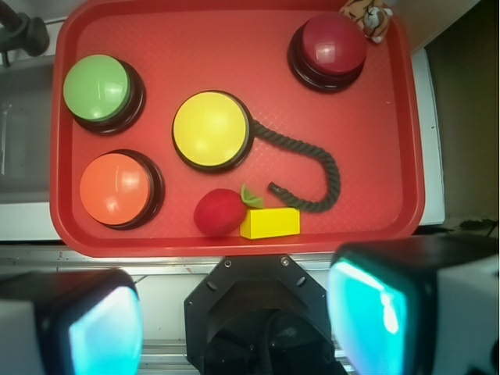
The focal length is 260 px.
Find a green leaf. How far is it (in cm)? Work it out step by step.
Location: (250, 198)
Edges: (241, 190), (263, 208)
Size in pixels = sqrt((263 - 241)^2 + (208 - 190)^2) = 28 px
True size ≈ 2.8 cm
Distance = focal length * true size / size in pixels = 260 * 2.8 / 28 = 26.0 cm
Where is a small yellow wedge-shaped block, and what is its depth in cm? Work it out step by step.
Location: (269, 223)
Edges: (269, 209), (271, 237)
Size in pixels = sqrt((271 - 269)^2 + (237 - 209)^2) = 28 px
True size ≈ 2.9 cm
Distance = focal length * true size / size in pixels = 260 * 2.9 / 28 = 26.9 cm
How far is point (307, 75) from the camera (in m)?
0.276
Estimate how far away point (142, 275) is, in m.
0.276
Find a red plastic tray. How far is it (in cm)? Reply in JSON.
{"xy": [235, 30], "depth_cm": 29.2}
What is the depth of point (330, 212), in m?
0.286
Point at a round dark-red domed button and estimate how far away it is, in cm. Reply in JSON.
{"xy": [332, 45], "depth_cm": 26.0}
